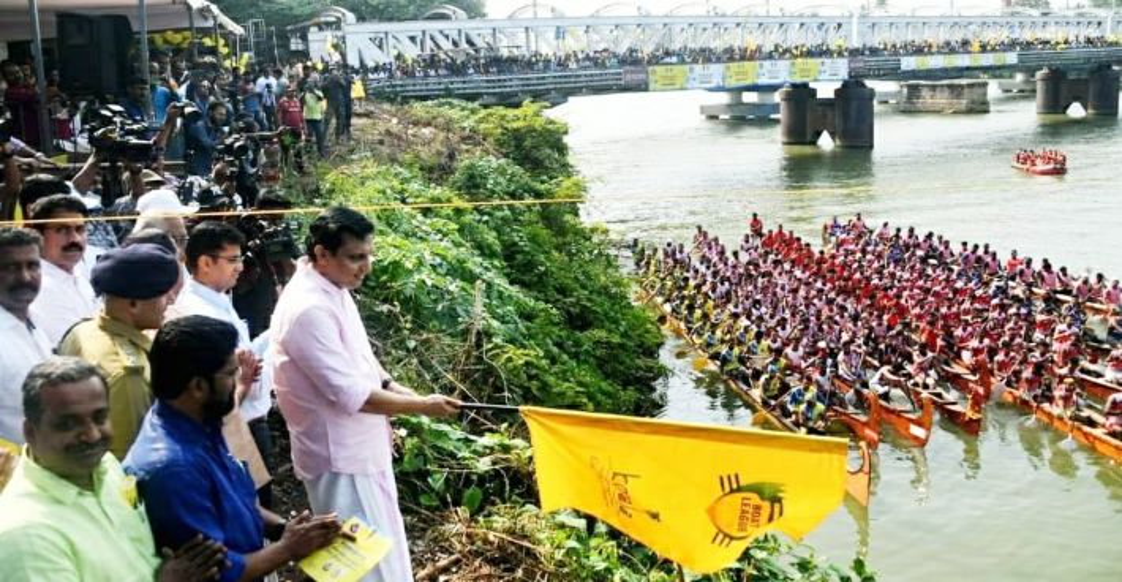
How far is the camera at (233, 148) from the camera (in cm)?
798.8
